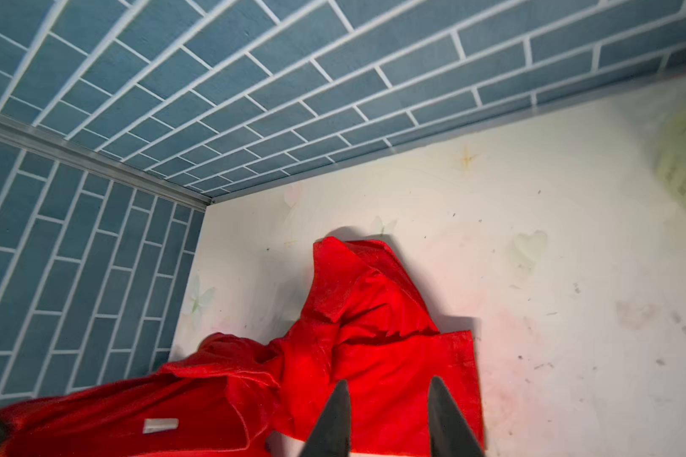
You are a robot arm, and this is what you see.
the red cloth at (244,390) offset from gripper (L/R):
15.7 cm to the left.
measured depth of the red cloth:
32.3 cm.
